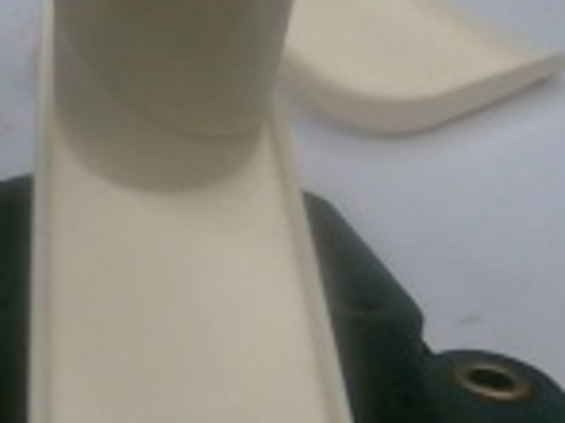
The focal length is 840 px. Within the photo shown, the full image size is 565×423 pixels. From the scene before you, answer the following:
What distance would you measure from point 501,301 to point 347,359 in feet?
0.646

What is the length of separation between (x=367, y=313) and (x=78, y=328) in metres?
0.029

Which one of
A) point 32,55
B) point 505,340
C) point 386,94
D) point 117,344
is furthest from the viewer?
point 32,55

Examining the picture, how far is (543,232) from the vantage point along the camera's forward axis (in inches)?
11.73

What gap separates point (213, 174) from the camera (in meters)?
0.092

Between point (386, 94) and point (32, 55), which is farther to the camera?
point (32, 55)

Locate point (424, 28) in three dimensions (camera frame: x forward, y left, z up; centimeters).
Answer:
(38.0, -5.7, 7.7)

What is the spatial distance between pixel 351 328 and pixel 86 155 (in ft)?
0.108

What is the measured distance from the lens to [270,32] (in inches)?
3.39

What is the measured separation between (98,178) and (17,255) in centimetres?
1.2

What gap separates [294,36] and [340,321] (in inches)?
11.54

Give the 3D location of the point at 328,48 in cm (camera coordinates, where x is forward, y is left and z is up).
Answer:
(36.3, -1.7, 6.8)

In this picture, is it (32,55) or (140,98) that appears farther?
(32,55)

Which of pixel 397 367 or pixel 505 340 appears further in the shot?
pixel 505 340

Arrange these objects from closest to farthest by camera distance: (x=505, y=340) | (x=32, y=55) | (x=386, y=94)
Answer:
(x=505, y=340), (x=386, y=94), (x=32, y=55)

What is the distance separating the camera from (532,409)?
2.93 inches

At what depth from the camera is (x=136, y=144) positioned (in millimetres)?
89

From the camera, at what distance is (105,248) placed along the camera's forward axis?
0.276ft

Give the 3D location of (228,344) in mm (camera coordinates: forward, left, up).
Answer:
(80, 5, -13)

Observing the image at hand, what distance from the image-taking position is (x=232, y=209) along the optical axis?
0.298 ft

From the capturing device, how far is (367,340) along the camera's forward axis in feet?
0.281

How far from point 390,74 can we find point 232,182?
0.267m

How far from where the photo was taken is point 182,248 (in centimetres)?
8.6
